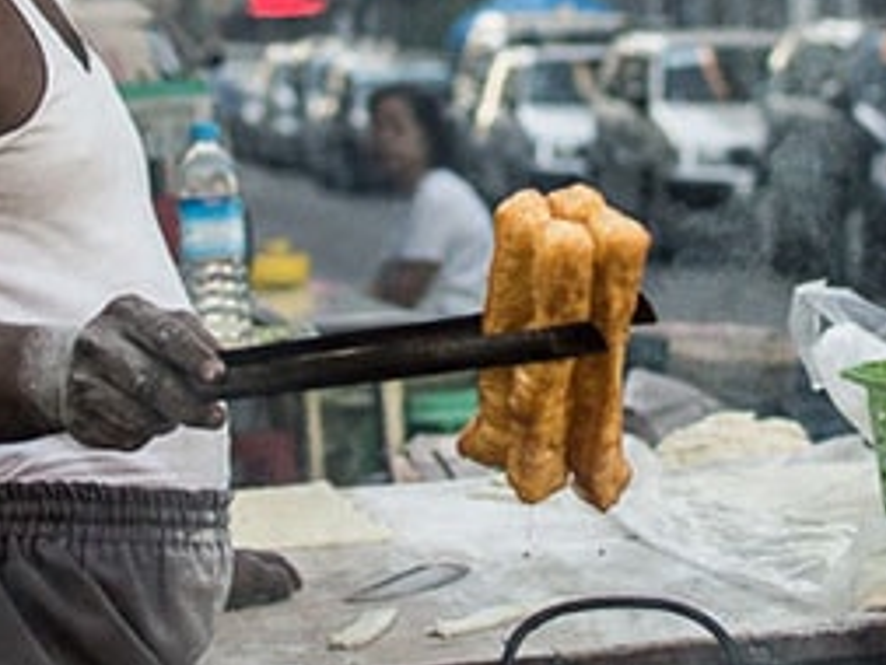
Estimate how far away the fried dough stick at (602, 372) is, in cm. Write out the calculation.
Edge pixels: (591, 188), (606, 510)
Actual size ≈ 35.6 cm
Size in pixels = √((606 − 591)² + (510 − 188)²) = 322 px
Focal length ≈ 2460 px
Depth = focal length × actual size ÷ size in pixels = 2460 × 35.6 ÷ 322 = 272.0 cm
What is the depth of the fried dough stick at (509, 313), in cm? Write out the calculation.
Edge pixels: (530, 190), (486, 468)
Actual size ≈ 30.4 cm
Size in pixels = √((530 − 486)² + (468 − 190)²) = 281 px
Depth = focal length × actual size ÷ size in pixels = 2460 × 30.4 ÷ 281 = 266.1 cm
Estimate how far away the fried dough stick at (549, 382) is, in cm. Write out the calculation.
Edge pixels: (549, 207), (536, 503)
Actual size ≈ 32.6 cm
Size in pixels = √((549 − 536)² + (503 − 207)²) = 296 px
Depth = focal length × actual size ÷ size in pixels = 2460 × 32.6 ÷ 296 = 270.9 cm
